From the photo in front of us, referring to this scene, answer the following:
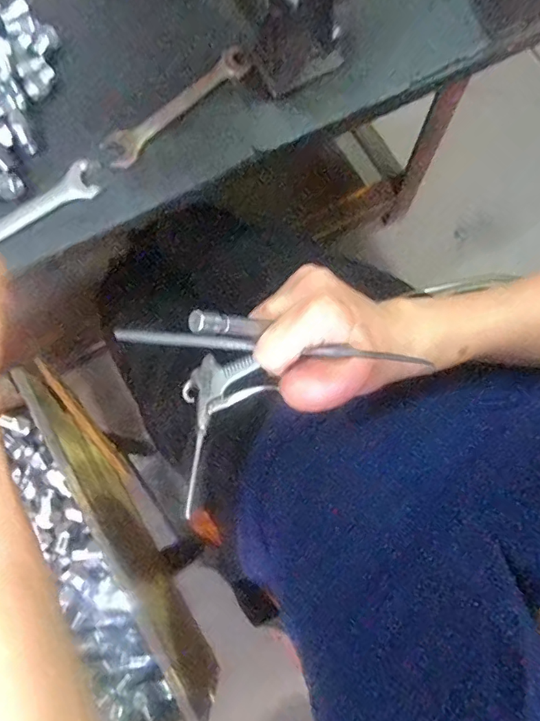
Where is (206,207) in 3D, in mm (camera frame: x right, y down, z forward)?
(-64, -155, 498)

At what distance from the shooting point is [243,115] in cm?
48.0

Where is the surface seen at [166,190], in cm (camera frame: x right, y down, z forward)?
(-10.1, -16.6, 47.9)

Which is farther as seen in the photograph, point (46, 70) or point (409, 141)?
point (409, 141)

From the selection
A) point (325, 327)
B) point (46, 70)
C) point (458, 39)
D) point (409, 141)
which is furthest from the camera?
point (409, 141)

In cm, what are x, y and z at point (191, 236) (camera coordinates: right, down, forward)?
(-8.2, -12.8, 51.1)

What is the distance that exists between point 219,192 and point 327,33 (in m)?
0.192

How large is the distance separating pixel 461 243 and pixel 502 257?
0.112 metres

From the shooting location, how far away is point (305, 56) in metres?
0.491

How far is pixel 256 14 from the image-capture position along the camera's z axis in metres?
0.483

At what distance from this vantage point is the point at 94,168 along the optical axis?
461 millimetres

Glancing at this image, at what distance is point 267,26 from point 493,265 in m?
0.897

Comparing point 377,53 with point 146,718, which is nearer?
point 146,718

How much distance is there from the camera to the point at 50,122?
0.468m

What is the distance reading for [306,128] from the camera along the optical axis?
501mm

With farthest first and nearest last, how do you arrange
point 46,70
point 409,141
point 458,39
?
point 409,141
point 458,39
point 46,70

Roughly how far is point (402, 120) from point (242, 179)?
2.184 ft

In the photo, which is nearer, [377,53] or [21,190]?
[21,190]

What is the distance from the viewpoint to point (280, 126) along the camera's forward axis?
1.604 feet

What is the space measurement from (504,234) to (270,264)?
2.736 ft

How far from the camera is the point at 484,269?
1195 millimetres

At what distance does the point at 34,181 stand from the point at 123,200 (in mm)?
80

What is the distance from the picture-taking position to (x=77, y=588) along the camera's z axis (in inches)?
19.24
